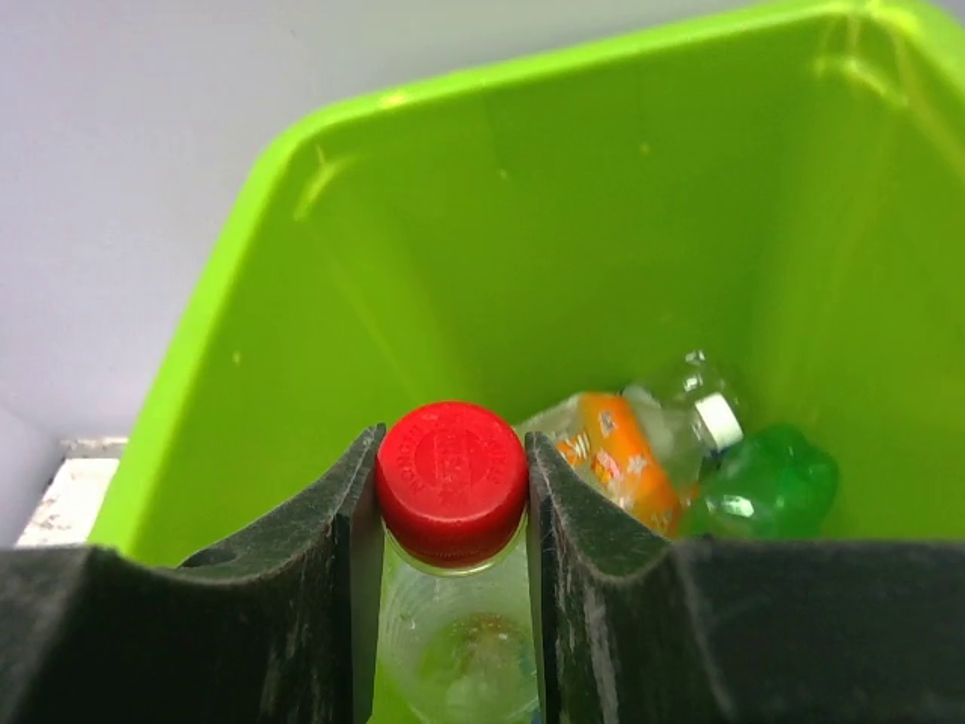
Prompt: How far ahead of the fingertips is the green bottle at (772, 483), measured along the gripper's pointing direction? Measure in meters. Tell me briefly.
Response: 0.072 meters in the pointing direction.

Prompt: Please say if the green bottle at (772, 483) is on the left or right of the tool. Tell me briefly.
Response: Right!

